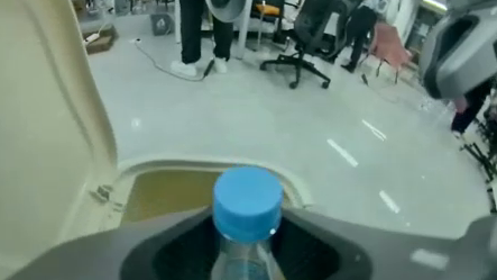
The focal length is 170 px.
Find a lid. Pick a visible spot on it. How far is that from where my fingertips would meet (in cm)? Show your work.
Where the fingertips would meet: at (252, 201), depth ≈ 11.0 cm
Lid: at (252, 220), depth ≈ 6.6 cm
Ahead = object depth - fingertip depth = 6.6 - 11.0 = -4.4 cm
Right of the fingertips ≈ -0.3 cm
Down from the fingertips ≈ -1.2 cm
Total distance = √(ahead² + right² + down²) = √((-4.4)² + (-0.3)² + (-1.2)²) = 4.6 cm
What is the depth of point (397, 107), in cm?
155.1
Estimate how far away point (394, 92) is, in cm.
194.2
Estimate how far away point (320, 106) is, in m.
1.203
